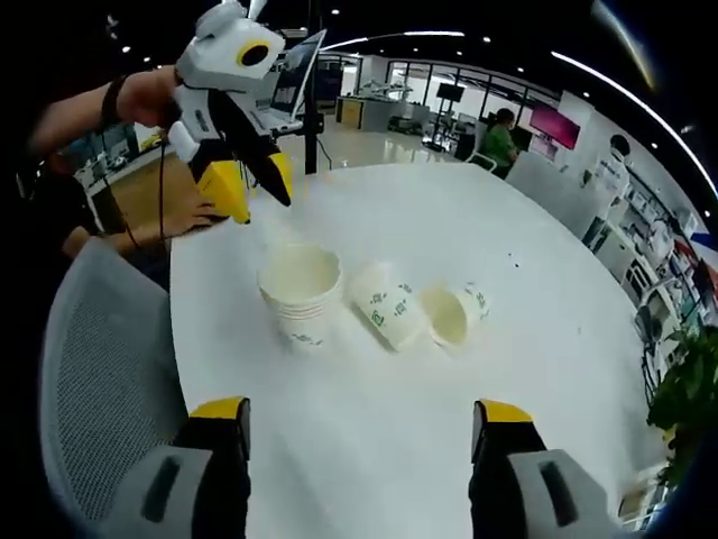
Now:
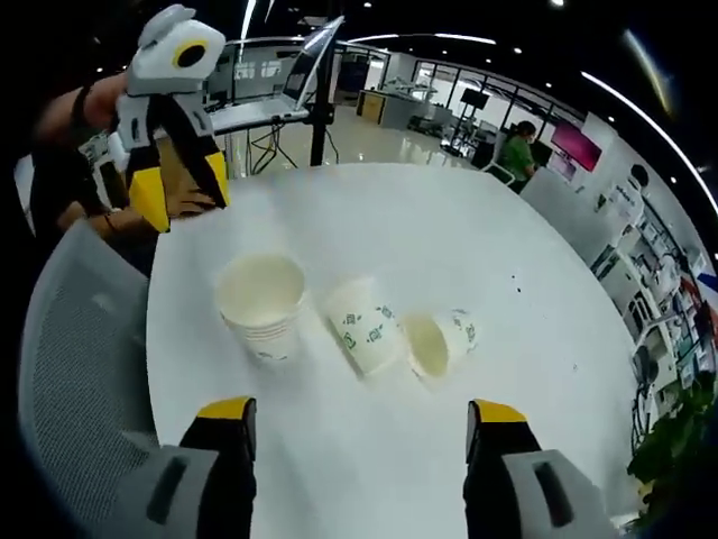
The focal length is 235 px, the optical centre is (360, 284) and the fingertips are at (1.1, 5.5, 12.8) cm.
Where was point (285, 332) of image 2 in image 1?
[321, 311]
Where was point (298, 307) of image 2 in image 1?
[335, 286]
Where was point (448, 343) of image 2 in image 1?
[464, 308]
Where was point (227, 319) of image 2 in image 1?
[271, 298]
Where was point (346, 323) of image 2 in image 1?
[373, 303]
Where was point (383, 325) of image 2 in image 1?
[406, 299]
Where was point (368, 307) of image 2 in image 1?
[391, 286]
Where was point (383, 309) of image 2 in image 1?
[404, 286]
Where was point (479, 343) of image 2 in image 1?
[490, 309]
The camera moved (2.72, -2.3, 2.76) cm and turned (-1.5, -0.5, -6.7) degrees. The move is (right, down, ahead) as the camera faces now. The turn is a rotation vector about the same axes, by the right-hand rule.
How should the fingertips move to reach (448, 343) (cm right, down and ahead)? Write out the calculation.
In image 1: (464, 308)
Lens distortion: small
Corrected for the turn = (464, 308) rotated by (1.5, 0.5, 6.7) degrees = (463, 314)
Parallax in y = 314 - 343 = -29 px
Pixels from centre = 314 - 284 = 30 px
Depth = (focal length * move down - pixels from centre * move ahead) / parallax = (235 * (-2.3) - 30 * 2.76) / (-29) = (-540.5 - 82.8) / (-29) = -623.3 / (-29) = 21.5 cm
Right of the camera ≈ 8.7 cm
Down from the camera ≈ 5.7 cm
Offset = (right, down, depth) - fingertips = (8.7, 5.7, 21.5) - (1.1, 5.5, 12.8) = (7.6, 0.2, 8.7) cm
Between the fingers? no
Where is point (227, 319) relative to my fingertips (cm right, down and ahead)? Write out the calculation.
In image 1: (271, 298)
Lens distortion: too large to triangulate
Depth ≈ 14.6 cm
Right of the camera ≈ -9.4 cm
Down from the camera ≈ 2.4 cm
Offset = (right, down, depth) - fingertips = (-9.4, 2.4, 14.6) - (1.1, 5.5, 12.8) = (-10.5, -3.1, 1.8) cm
Between the fingers? no
